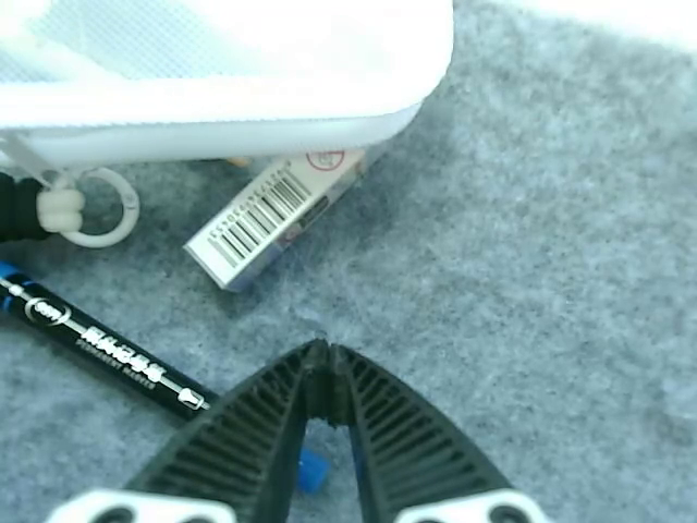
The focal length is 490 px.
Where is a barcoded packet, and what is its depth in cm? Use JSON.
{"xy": [273, 218], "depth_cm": 12.4}
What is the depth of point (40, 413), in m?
0.134
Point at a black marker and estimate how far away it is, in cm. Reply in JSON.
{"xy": [104, 343], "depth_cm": 12.8}
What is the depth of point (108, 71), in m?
0.140
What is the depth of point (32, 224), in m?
0.129
